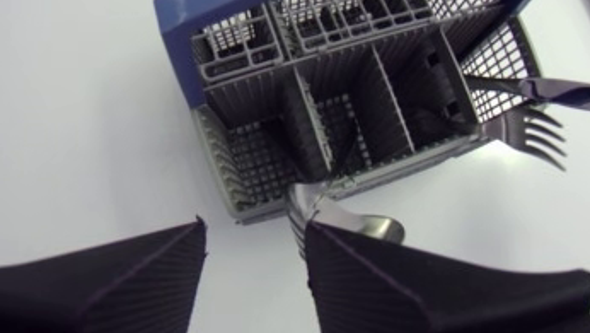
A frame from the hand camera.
From where the camera stands, is pixel (260,17) or pixel (200,207) closer?
=> pixel (260,17)
Pixel (261,106) is it farther from camera than pixel (442,60)? Yes or no?
=> Yes
Which one is closer to the lens, pixel (152,321) or pixel (404,46), in this image?
=> pixel (152,321)
Less than 30 inches between the lens and pixel (14,193)? Yes or no?
=> Yes
